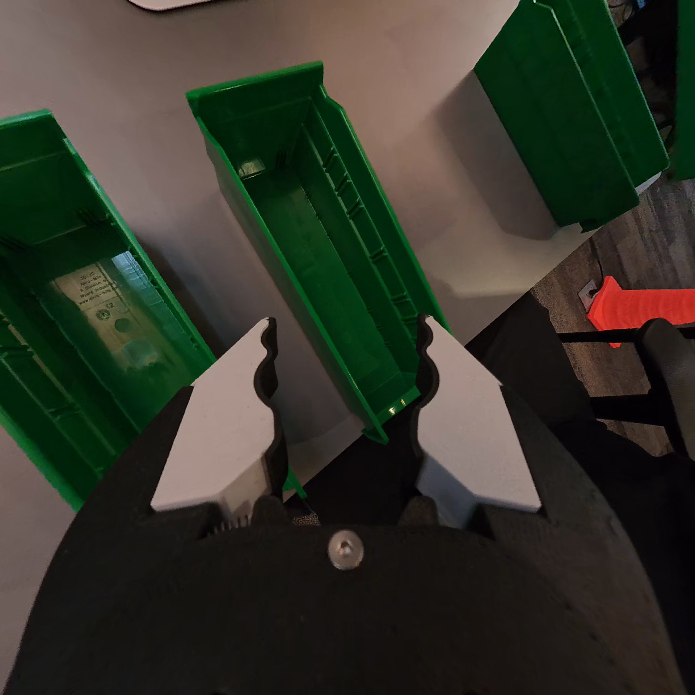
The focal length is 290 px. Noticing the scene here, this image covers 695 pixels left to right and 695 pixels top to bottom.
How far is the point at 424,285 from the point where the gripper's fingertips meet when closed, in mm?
122

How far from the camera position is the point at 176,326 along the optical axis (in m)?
0.269

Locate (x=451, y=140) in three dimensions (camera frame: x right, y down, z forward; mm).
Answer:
(140, -278, 392)

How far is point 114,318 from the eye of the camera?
252 millimetres

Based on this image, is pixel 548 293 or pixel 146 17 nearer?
pixel 146 17

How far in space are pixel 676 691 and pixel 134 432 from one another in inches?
12.29

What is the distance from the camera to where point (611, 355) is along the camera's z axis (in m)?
1.654

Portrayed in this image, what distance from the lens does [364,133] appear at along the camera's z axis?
1.130ft

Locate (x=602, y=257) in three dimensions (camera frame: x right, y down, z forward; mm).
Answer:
(1432, -505, 1635)

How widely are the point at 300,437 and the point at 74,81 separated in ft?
1.224

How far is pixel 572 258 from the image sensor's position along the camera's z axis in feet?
5.030

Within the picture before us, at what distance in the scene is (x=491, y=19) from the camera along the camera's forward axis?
421mm

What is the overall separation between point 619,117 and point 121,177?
0.613m

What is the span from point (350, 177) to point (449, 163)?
21.7 centimetres

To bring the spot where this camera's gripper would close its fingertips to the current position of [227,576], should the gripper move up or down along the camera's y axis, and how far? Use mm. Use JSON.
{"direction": "down", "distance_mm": 52}

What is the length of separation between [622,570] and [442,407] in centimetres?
4.4

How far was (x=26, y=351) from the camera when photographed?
0.190 meters

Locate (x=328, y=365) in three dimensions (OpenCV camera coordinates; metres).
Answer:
(-0.018, 0.018, 0.283)

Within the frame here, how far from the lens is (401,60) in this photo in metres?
0.365

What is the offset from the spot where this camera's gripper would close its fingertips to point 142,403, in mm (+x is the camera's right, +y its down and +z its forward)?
(-182, 65, 106)

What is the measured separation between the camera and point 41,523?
0.764ft

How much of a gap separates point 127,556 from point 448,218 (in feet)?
1.419

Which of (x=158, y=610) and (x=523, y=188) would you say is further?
(x=523, y=188)

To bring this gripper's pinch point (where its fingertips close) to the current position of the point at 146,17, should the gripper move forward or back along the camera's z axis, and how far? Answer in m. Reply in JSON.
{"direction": "forward", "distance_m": 0.114}

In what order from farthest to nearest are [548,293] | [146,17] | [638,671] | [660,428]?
[660,428] > [548,293] > [146,17] > [638,671]

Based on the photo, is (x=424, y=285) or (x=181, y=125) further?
(x=181, y=125)

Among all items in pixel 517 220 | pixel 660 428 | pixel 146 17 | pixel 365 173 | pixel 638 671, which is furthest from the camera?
pixel 660 428
